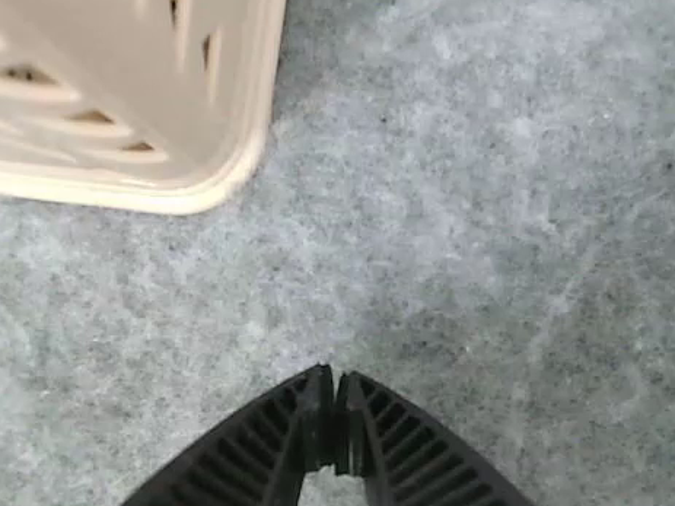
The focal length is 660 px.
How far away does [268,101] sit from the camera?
146 mm

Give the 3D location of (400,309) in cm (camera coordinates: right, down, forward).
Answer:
(1.3, 1.2, 13.7)

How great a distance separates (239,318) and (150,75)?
0.060 meters

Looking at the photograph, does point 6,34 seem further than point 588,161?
No

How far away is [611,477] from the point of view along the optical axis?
0.418ft

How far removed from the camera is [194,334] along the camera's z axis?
14.2 cm

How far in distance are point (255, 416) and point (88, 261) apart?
61 millimetres

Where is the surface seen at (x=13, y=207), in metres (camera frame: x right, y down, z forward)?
(-0.070, -0.010, 0.150)

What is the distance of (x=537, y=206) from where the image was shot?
0.447ft

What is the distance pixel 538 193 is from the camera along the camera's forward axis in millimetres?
137

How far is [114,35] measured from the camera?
0.083 meters

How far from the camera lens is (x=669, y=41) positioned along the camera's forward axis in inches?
5.41

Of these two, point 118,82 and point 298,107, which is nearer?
point 118,82

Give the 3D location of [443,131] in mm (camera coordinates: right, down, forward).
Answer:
(23, -26, 141)

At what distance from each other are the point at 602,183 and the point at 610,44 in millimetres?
30

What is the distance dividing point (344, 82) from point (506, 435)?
0.270 feet

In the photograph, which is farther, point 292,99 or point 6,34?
point 292,99

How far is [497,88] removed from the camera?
0.141 meters

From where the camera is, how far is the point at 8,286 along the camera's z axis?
0.148 metres

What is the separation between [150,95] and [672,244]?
10.4 cm
